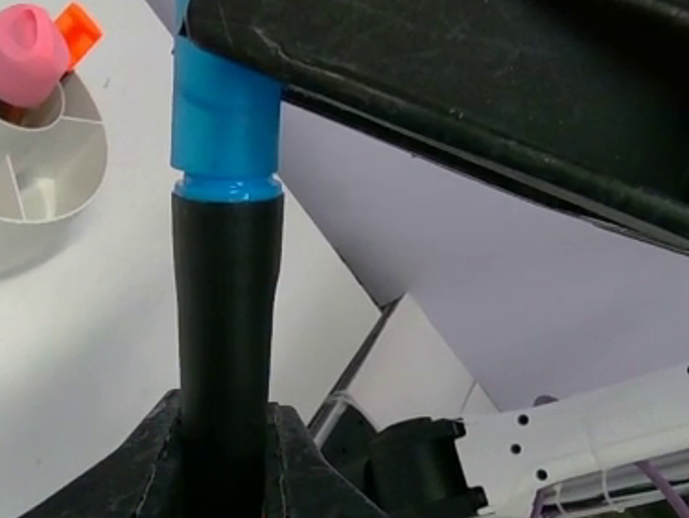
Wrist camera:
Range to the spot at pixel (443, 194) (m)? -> 0.741 m
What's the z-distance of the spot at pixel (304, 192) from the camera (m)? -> 0.795 m
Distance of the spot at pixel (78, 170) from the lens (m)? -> 0.458 m
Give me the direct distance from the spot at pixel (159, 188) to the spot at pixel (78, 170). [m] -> 0.151 m
